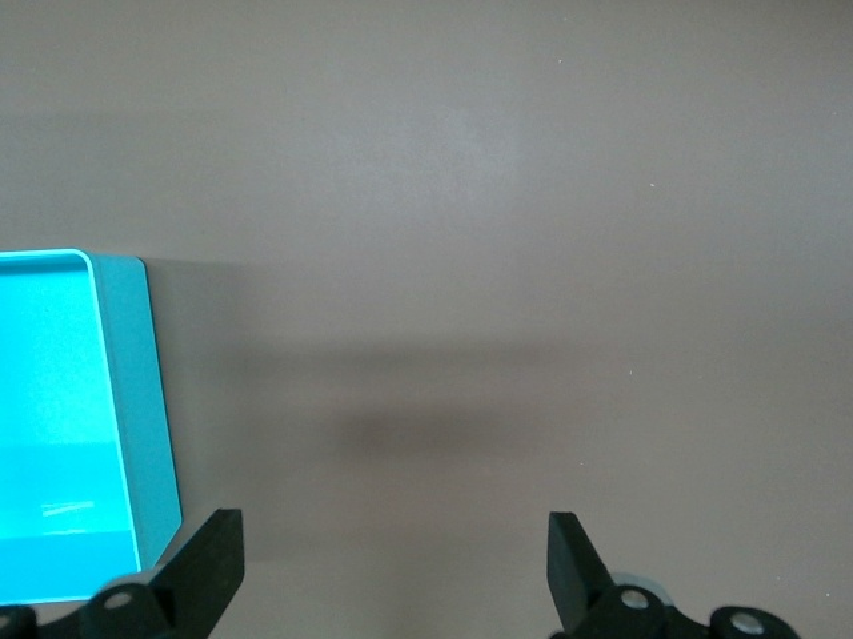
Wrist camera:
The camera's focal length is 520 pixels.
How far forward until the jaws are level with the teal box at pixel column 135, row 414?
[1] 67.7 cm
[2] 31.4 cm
2

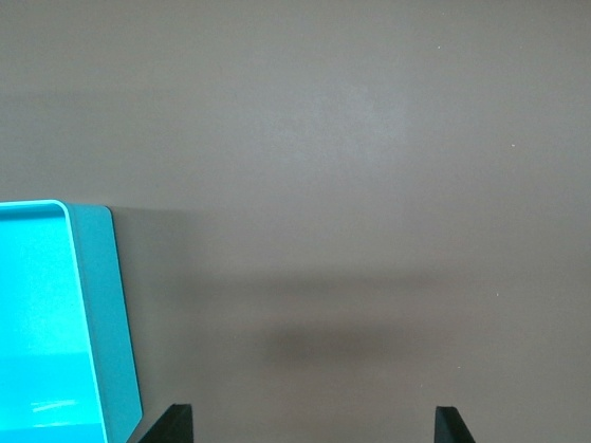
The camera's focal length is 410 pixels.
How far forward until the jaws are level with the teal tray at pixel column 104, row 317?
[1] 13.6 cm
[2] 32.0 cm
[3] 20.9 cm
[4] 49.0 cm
2

